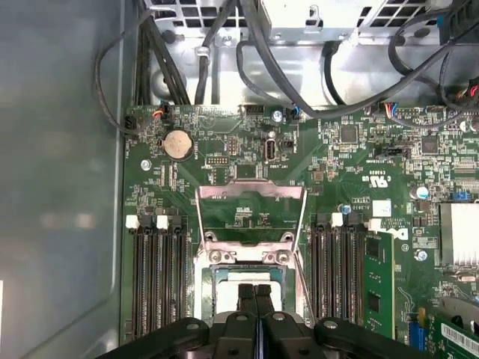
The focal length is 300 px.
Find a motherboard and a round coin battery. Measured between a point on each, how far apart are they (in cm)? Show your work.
Motherboard: pixel (373, 149), depth ≈ 21.2 cm
Round coin battery: pixel (177, 143), depth ≈ 20.9 cm
Offset across the image ≈ 14.0 cm
Depth offset = 21.2 - 20.9 = 0.3 cm
Distance = √(offset across the image² + depth offset²) = √(14.0² + 0.3²) = 14.0 cm
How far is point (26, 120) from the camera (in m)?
0.12
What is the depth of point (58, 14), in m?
0.14
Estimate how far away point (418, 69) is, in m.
0.20
